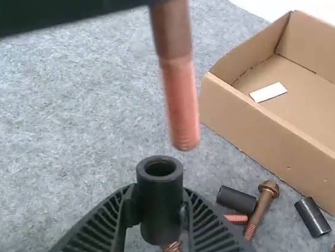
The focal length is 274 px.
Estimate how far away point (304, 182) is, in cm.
27.2
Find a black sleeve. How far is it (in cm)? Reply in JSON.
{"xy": [158, 197], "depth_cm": 11.6}
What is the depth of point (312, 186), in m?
0.267
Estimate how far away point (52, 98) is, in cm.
33.2
